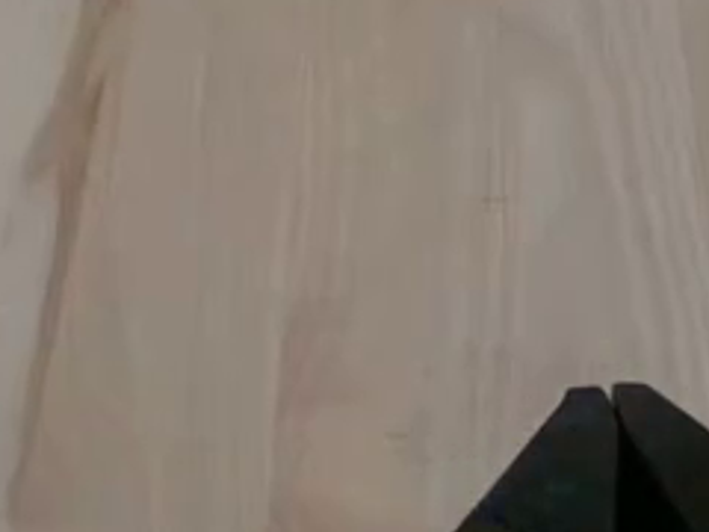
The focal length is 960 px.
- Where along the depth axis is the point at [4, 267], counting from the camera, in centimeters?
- 21.4 cm
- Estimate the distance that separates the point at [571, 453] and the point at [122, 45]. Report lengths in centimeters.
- 18.5 cm
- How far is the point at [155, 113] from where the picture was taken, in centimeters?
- 22.9 cm
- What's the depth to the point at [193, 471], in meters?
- 0.191 m
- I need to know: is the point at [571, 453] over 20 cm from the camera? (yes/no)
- no
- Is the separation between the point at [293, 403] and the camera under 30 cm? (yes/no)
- yes
